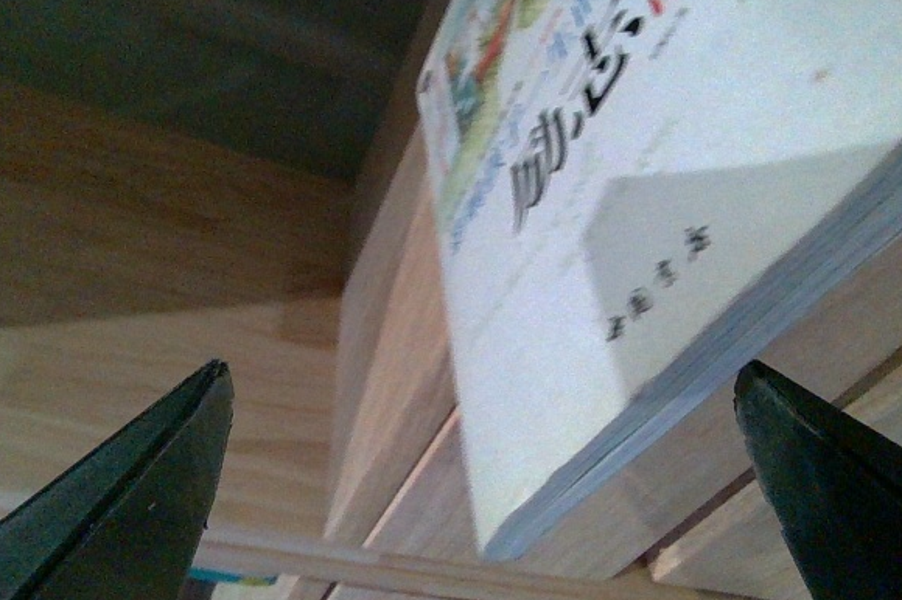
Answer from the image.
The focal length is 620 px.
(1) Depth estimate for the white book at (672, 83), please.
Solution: 3.9 inches
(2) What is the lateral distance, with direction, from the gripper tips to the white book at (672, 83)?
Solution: Right: 1.2 inches
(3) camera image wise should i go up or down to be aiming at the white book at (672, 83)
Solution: Up
